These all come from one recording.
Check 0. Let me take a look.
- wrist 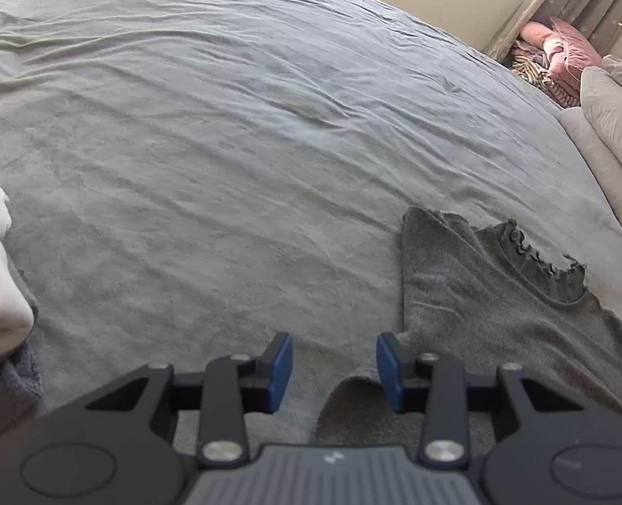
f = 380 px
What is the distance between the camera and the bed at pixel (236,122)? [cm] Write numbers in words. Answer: thirty-one centimetres
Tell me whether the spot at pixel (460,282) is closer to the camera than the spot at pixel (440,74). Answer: yes
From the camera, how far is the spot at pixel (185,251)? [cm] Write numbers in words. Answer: twenty-one centimetres
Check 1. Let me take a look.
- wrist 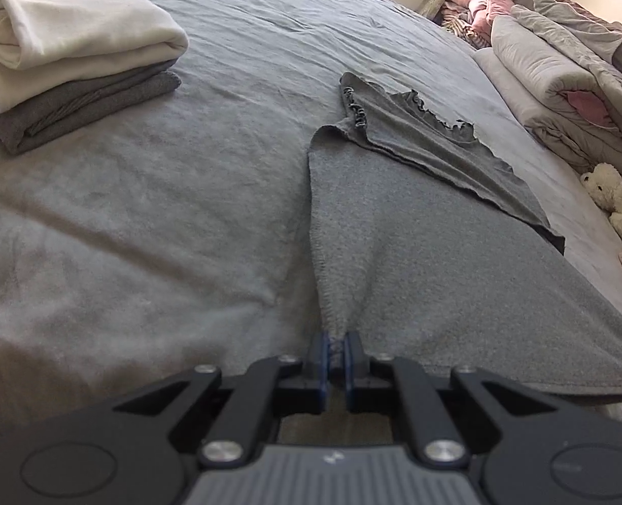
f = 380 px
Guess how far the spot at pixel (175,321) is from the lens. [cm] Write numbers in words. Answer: eighteen centimetres
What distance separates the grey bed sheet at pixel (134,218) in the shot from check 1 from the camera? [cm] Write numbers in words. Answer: twenty-one centimetres
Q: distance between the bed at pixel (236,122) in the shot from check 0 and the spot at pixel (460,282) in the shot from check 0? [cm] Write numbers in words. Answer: twenty-three centimetres
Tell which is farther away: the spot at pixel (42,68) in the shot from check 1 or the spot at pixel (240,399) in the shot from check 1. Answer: the spot at pixel (42,68) in the shot from check 1
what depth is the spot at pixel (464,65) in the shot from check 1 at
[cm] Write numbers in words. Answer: ninety-nine centimetres
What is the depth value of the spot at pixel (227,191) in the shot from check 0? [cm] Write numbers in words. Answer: twenty-six centimetres
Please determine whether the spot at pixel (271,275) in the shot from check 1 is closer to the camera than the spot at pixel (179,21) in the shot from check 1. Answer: yes
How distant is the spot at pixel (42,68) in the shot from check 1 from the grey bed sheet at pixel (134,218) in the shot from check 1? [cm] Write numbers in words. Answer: thirteen centimetres
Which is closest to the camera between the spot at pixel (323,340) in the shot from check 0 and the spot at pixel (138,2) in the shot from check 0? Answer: the spot at pixel (323,340) in the shot from check 0
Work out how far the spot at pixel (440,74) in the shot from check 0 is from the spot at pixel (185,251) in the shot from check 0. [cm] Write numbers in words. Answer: sixty-five centimetres
